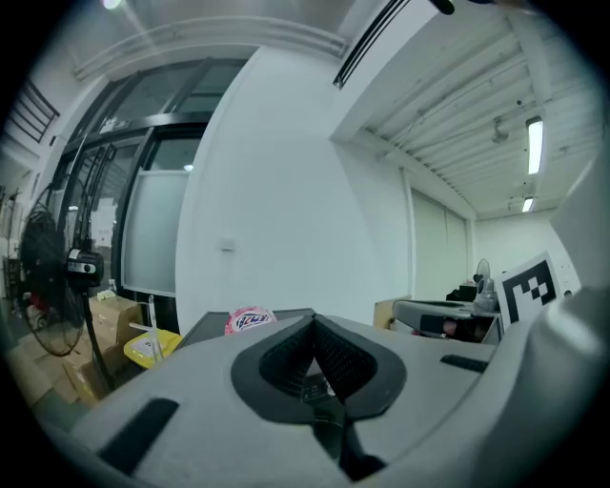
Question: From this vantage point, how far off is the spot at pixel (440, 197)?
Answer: 219.7 centimetres

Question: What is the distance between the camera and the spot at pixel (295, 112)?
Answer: 119.6 centimetres

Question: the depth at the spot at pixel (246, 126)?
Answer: 102.4 centimetres

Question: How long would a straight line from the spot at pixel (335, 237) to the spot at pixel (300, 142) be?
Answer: 95.2 centimetres

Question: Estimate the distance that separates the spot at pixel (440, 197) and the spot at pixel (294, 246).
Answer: 307.1 centimetres

